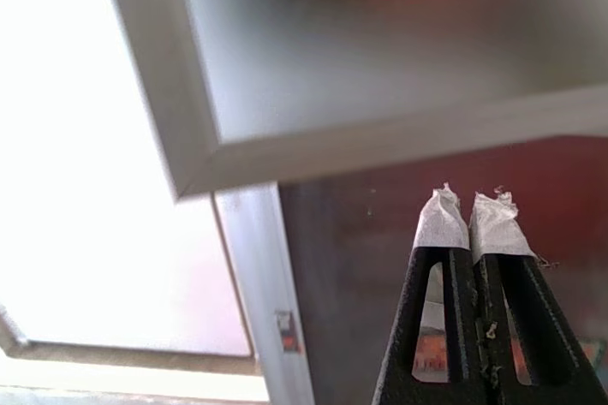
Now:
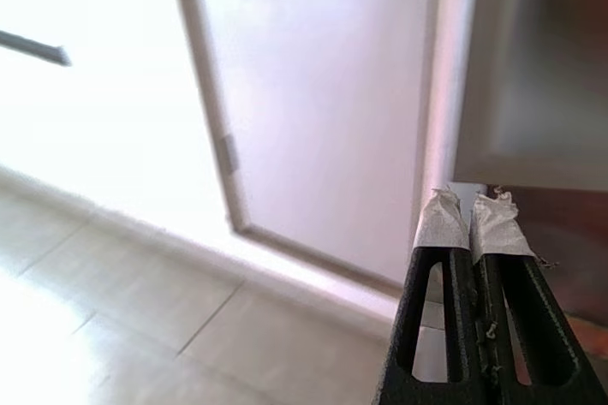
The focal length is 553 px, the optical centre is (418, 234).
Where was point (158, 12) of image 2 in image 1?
out of view
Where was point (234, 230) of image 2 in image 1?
[12, 350]
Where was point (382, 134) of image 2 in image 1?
[155, 181]
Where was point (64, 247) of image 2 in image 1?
out of view
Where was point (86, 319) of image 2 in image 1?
out of view
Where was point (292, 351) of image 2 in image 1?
out of view
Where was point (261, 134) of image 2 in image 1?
[0, 221]
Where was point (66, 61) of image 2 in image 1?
out of view
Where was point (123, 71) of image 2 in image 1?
out of view
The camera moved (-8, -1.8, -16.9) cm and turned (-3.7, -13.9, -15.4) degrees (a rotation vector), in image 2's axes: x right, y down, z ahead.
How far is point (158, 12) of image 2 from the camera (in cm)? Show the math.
In image 1: out of view, so can't triangulate
Depth by eye ≈ 108.5 cm
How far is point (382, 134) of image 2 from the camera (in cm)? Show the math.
In image 1: (155, 181)
Lens distortion: small
With the camera's turn undone = (155, 181) rotated by (3.7, 13.9, 15.4) degrees = (328, 104)
Shift in x = 328 − 382 = -54 px
Pixels from centre = 328 − 418 = -90 px
Depth = (focal length × move right − pixels from centre × move ahead) ÷ shift = (553 × (-8) − (-90) × (-16.9)) ÷ (-54) = (-4424 − 1521) ÷ (-54) = -5945 ÷ (-54) = 110.1 cm
